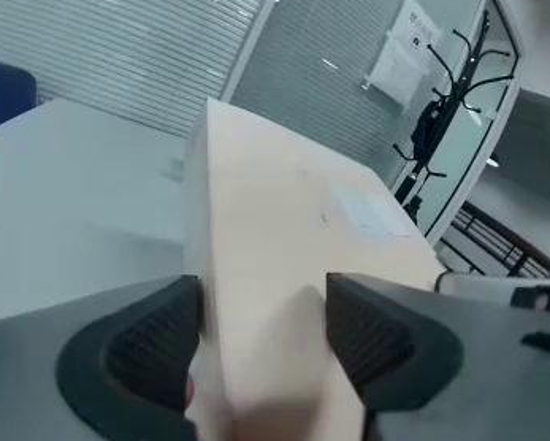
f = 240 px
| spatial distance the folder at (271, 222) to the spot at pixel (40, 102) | 86.8 cm |
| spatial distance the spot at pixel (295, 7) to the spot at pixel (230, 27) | 24.6 cm |
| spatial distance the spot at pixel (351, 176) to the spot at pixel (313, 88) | 77.0 cm |
